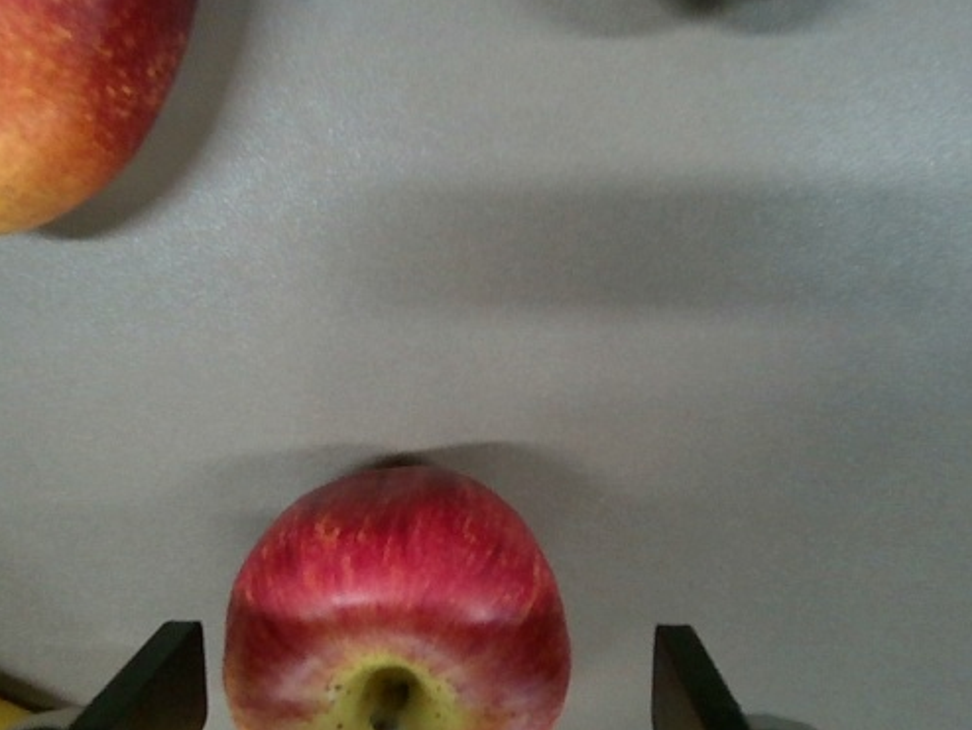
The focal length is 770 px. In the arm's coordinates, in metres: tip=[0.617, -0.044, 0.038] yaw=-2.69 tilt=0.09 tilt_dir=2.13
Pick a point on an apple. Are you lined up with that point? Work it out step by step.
Apple: at (398, 646)
Going straight down, the gripper lands at: (428, 666)
Gap right in the picture ~ -0.004 m
Gap up in the picture ~ 0.016 m
Picture right, in the arm's axes = (cos(yaw), sin(yaw)) = (cos(-2.69), sin(-2.69)) = (-0.900, -0.436)
Picture up, in the arm's axes = (-sin(yaw), cos(yaw)) = (0.436, -0.900)
Move = gap right * picture right + gap up * picture up = -0.004 * (-0.900, -0.436) + 0.016 * (0.436, -0.900) = (0.011, -0.013) m
Target = tip + move = (0.617, -0.044) + (0.011, -0.013) = (0.628, -0.057) m
Length of the move = sqrt(0.011**2 + (-0.013)**2) = 0.017 m
Lined up (within 0.02 m)? 0.017 < 0.02, so yes
